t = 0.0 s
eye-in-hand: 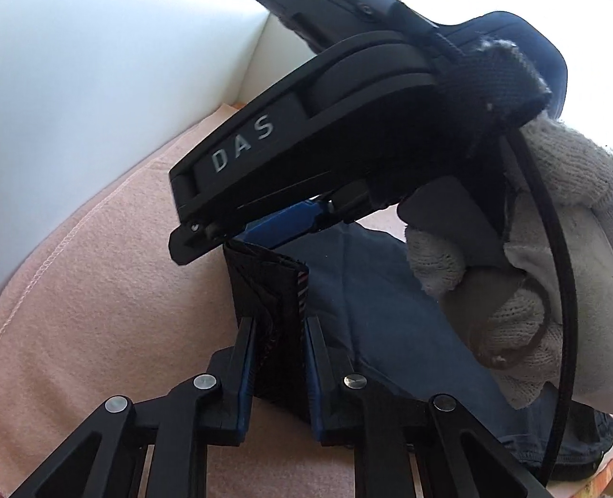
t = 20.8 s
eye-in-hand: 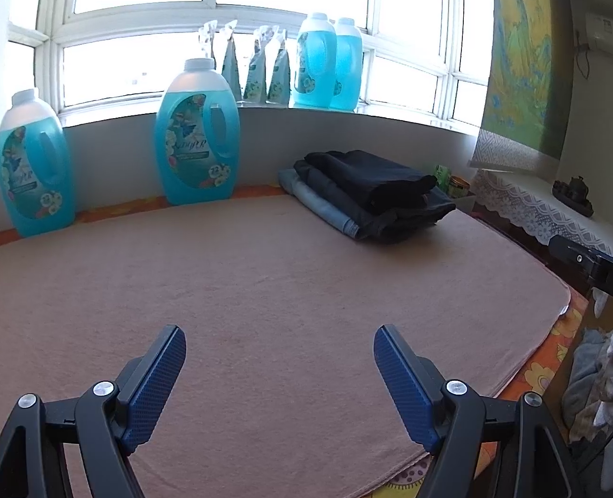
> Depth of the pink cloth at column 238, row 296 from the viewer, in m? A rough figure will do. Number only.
0.32
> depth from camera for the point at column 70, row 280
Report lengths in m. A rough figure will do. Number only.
0.30
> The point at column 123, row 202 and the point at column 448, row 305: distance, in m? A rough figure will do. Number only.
0.62
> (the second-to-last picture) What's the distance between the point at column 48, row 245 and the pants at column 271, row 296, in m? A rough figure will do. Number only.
0.15
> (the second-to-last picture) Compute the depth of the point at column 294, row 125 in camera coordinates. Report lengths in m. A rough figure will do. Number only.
0.07
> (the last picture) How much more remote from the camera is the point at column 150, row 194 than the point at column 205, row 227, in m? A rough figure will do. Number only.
0.09
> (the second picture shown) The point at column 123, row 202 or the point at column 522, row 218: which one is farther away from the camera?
point at column 522, row 218
